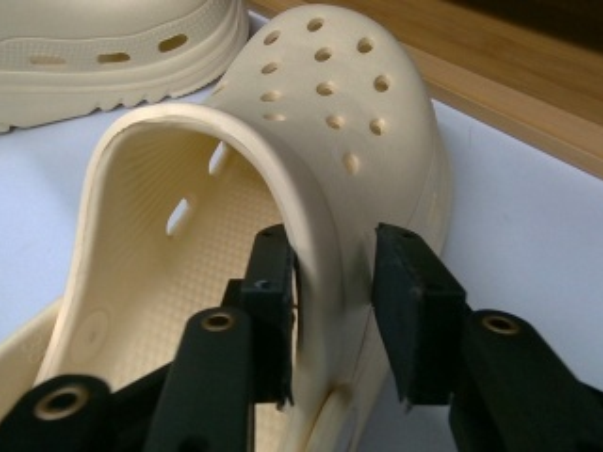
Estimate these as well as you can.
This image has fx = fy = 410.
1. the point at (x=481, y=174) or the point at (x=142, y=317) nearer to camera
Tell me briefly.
The point at (x=142, y=317) is closer to the camera.
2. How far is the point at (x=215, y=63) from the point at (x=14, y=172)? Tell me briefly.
Looks like 13.9 cm.
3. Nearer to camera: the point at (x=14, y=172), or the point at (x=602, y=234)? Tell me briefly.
That would be the point at (x=602, y=234).
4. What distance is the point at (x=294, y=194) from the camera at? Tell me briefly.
Looks like 9.0 cm.
